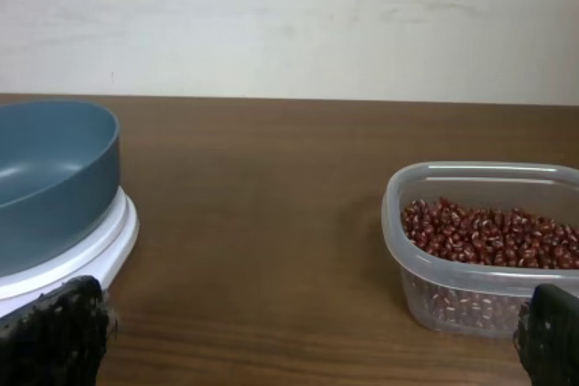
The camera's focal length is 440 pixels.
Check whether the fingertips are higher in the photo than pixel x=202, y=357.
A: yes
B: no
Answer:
A: yes
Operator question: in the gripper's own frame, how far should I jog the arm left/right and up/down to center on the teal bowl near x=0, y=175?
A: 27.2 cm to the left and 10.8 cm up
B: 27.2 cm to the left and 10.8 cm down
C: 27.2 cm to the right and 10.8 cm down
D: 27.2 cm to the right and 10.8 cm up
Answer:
B: 27.2 cm to the left and 10.8 cm down
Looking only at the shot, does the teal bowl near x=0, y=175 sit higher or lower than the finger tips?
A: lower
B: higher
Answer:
B: higher
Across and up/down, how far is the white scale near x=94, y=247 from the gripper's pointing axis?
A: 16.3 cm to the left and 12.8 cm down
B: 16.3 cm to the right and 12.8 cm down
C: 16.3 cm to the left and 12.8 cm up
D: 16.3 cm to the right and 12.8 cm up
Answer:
A: 16.3 cm to the left and 12.8 cm down
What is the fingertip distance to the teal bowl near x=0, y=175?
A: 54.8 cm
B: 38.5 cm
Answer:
B: 38.5 cm
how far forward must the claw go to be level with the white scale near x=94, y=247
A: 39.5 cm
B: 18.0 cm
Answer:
B: 18.0 cm
